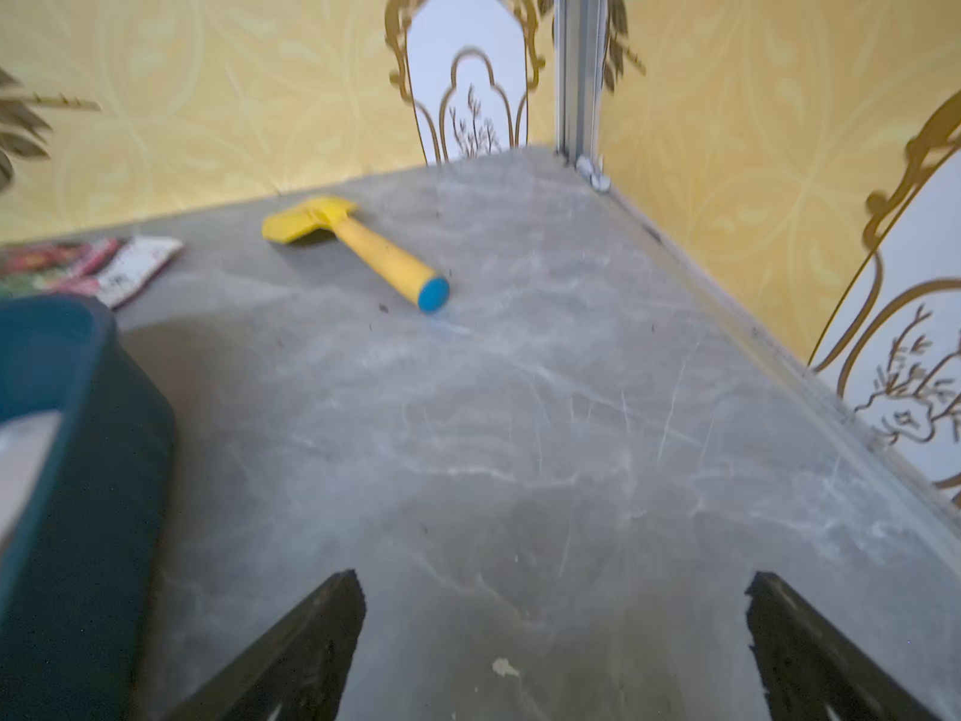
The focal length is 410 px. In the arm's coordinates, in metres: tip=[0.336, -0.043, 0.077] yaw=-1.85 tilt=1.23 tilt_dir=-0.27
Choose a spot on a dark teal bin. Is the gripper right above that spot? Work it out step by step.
Dark teal bin: pixel (65, 624)
Where the gripper would land: (544, 660)
Gap right in the image ≈ -0.139 m
Gap up in the image ≈ 0.000 m
Image right, in the arm's axes = (cos(yaw), sin(yaw)) = (cos(-1.85), sin(-1.85)) = (-0.276, -0.961)
Image up, in the arm's axes = (-sin(yaw), cos(yaw)) = (0.961, -0.276)
Move = gap right * image right + gap up * image up = -0.139 * (-0.276, -0.961) + 0.000 * (0.961, -0.276) = (0.038, 0.134) m
Goal = tip + move = (0.336, -0.043) + (0.038, 0.134) = (0.374, 0.091) m
Distance to move = sqrt(0.038^2 + 0.134^2) = 0.139 m
Lined up (within 0.02 m)? 0.139 >= 0.02, so no
